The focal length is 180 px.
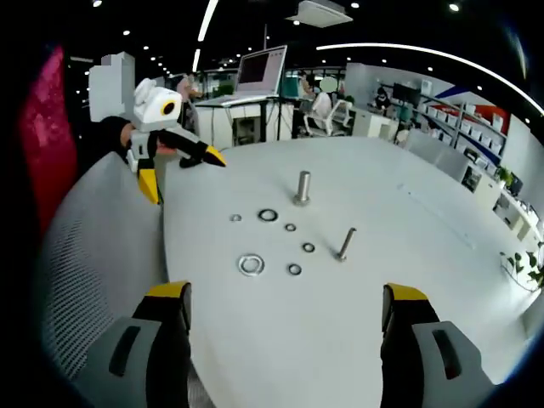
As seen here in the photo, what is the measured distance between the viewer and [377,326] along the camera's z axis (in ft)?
0.47

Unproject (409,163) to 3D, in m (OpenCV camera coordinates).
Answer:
(0.357, -0.121, 0.388)

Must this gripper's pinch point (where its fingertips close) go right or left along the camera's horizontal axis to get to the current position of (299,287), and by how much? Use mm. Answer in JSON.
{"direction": "right", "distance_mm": 19}

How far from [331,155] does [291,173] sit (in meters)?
0.12

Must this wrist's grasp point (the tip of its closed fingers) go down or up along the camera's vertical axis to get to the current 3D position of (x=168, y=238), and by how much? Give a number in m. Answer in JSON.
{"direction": "up", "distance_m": 0.020}

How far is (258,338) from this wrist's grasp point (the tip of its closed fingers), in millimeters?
71

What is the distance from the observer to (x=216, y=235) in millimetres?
223

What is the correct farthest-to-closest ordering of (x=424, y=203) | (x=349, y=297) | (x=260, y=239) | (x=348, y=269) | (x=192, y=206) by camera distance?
1. (x=424, y=203)
2. (x=192, y=206)
3. (x=260, y=239)
4. (x=348, y=269)
5. (x=349, y=297)

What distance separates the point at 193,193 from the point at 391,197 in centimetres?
34.6

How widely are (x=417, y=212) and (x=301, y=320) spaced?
277mm

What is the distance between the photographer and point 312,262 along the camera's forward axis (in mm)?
201

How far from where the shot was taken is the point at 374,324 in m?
0.15

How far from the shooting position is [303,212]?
0.831 ft

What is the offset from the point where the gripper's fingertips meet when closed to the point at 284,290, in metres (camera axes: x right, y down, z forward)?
(0.002, 0.025, 0.052)

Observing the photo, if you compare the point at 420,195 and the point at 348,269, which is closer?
the point at 348,269

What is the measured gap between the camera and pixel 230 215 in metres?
0.24

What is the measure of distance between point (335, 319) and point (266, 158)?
0.975ft

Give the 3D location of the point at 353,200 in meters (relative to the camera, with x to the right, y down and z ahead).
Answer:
(0.121, -0.012, 0.274)

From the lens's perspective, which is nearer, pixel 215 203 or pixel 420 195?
pixel 215 203

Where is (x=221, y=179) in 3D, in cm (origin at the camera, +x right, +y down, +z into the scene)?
(-9.8, -4.8, 29.8)

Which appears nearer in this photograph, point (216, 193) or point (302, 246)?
point (302, 246)

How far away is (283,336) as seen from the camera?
144 mm

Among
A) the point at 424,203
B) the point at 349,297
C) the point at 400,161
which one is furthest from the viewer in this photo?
the point at 400,161

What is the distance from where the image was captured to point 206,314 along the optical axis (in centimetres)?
15.4

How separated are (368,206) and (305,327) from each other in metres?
0.20

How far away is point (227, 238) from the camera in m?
0.22

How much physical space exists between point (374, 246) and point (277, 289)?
14.0 centimetres
